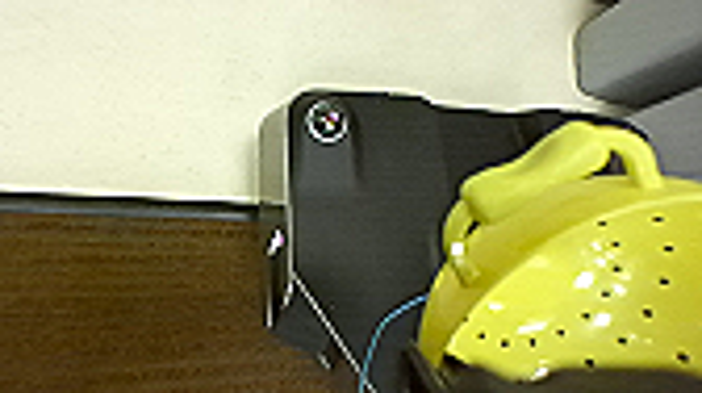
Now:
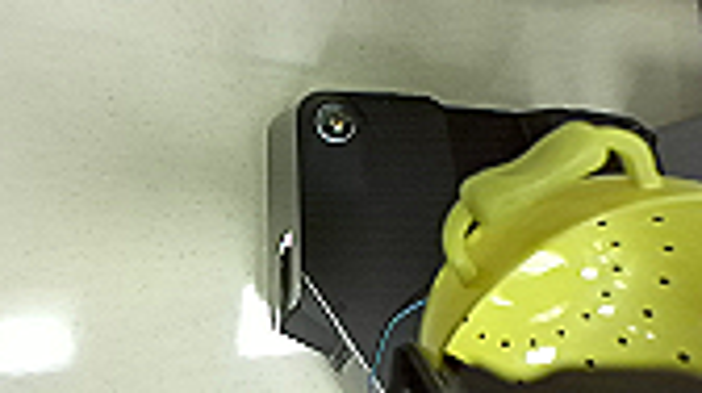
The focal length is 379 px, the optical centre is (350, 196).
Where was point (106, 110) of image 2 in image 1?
out of view
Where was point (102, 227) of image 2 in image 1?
[101, 94]
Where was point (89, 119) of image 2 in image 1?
[99, 0]
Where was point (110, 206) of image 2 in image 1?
[110, 77]
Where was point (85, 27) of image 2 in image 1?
out of view
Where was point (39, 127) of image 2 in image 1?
[53, 0]
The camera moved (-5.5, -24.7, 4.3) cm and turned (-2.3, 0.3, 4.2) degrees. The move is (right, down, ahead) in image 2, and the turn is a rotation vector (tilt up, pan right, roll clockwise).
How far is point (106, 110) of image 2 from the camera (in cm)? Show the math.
Same point in image 1: out of view, so can't triangulate
Depth by eye ≈ 71.5 cm
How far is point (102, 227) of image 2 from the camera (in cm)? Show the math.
Same point in image 1: (101, 94)
Lens distortion: small
With the camera's turn undone = (101, 94) rotated by (2.3, -0.3, -4.2) degrees = (88, 96)
Parallax in y = 96 − 227 = -131 px
Pixels from centre = 96 − 196 = -100 px
Depth = (focal length × move down − pixels from centre × move ahead) / parallax = (379 × (-24.7) − (-100) × 4.3) / (-131) = (-9361.3 − (-430)) / (-131) = -8931.3 / (-131) = 68.2 cm
